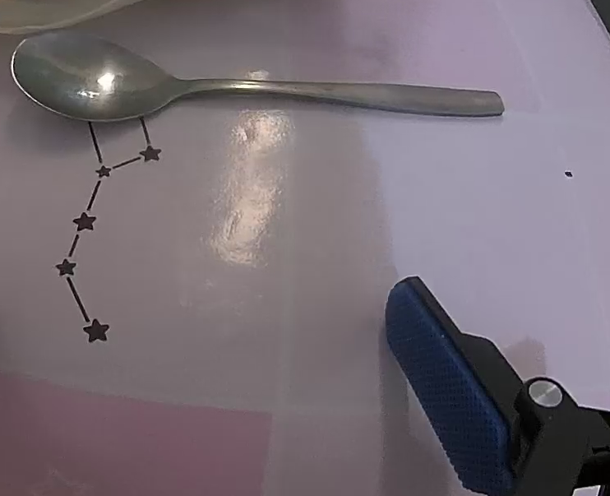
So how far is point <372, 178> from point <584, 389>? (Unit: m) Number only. 0.092
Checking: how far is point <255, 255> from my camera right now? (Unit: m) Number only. 0.131
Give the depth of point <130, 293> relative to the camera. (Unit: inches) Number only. 4.7
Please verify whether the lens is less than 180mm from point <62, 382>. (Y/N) Y
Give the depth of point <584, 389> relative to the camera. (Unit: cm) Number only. 12.9
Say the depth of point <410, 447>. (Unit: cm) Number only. 11.6
